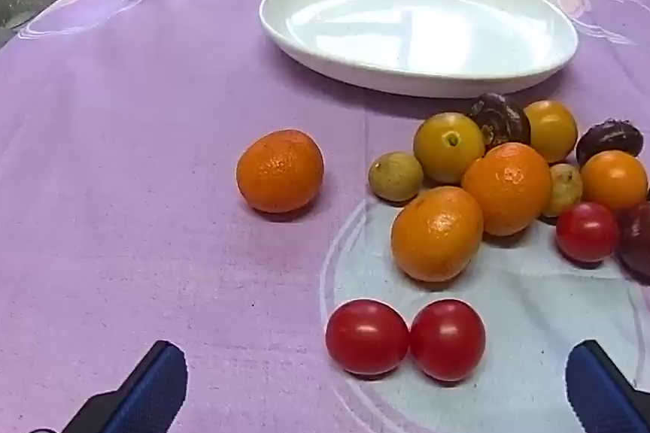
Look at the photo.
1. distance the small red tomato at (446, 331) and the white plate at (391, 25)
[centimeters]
29.2
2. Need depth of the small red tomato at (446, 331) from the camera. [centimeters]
16.1
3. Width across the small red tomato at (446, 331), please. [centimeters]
2.8
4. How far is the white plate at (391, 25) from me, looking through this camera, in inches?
14.6
